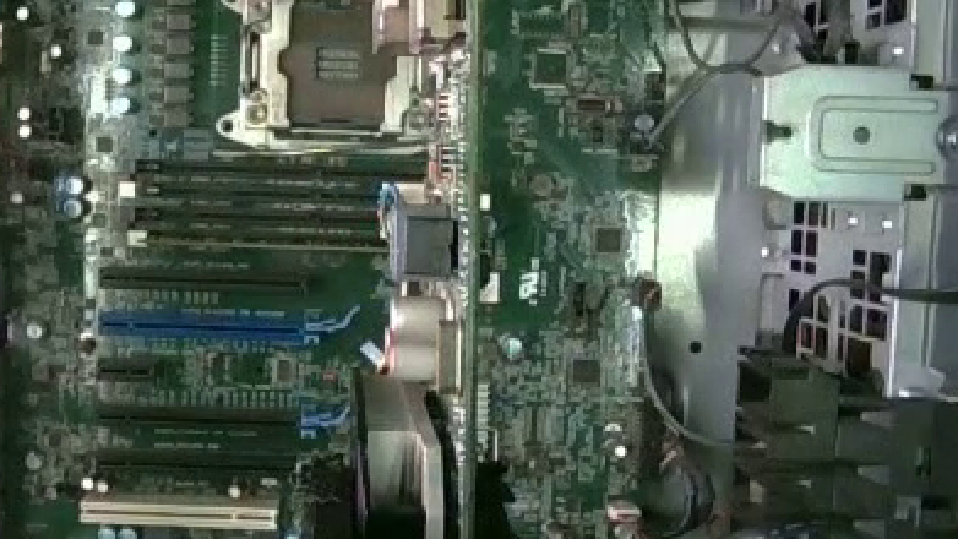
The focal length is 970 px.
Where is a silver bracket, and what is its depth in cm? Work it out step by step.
Position in the image: (848, 135)
Edge pixels: (878, 69), (878, 202)
Span in the image = 202 − 69 = 133 px
True span ≈ 4.7 cm
Depth = focal length × true span / span in the image = 970 × 4.7 / 133 = 34.3 cm
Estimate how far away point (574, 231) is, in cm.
42.3
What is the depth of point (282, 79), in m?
0.414
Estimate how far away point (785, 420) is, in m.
0.356
